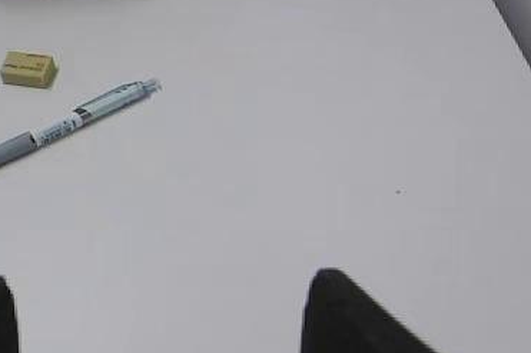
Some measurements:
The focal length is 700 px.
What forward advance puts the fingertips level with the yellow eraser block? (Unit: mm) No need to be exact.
Close to 354 millimetres.
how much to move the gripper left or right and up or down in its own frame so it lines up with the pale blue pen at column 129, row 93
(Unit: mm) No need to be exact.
It's 15 millimetres left and 63 millimetres down.
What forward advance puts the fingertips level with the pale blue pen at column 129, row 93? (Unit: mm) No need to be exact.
Close to 335 millimetres.
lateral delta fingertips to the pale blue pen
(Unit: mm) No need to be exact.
I'd say 15 millimetres left.
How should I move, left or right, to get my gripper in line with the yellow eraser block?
I'm going with left.
